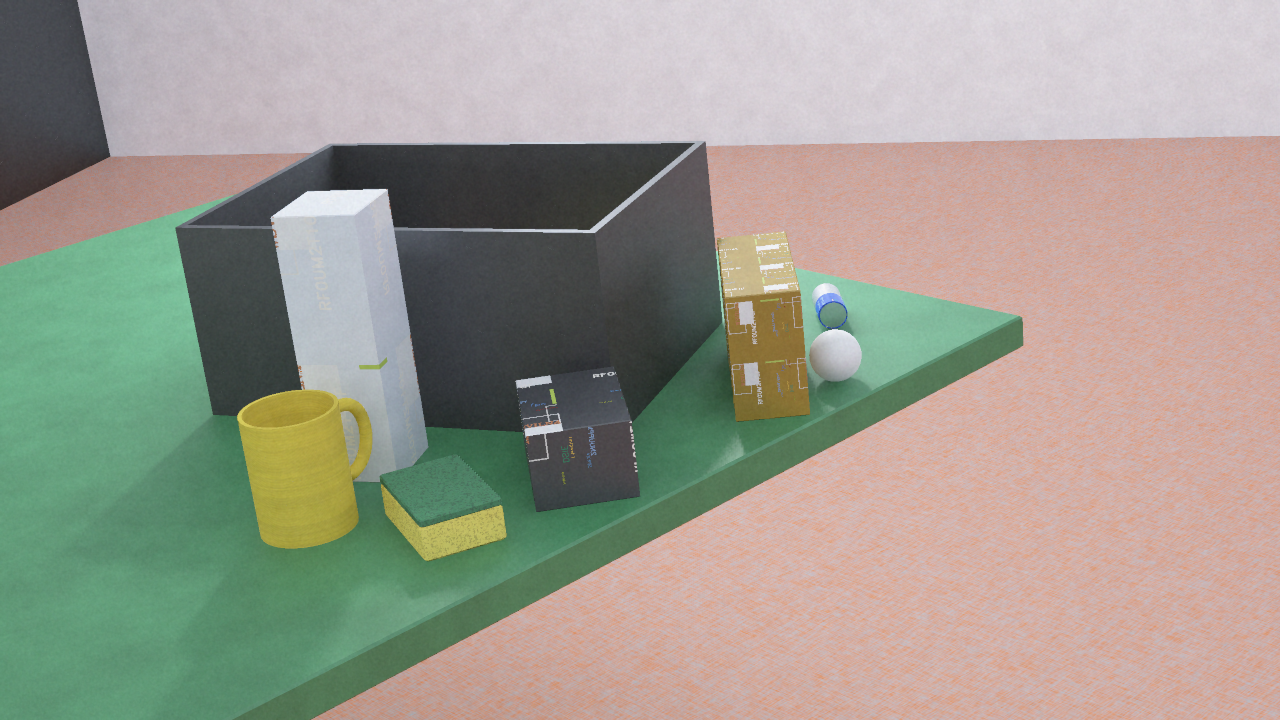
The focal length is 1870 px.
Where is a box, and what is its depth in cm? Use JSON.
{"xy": [353, 318], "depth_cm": 139.3}
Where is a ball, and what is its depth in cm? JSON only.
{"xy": [835, 355], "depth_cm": 151.2}
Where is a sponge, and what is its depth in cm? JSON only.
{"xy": [443, 507], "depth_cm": 130.9}
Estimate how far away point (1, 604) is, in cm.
131.4
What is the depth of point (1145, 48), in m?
4.643
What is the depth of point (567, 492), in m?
1.360
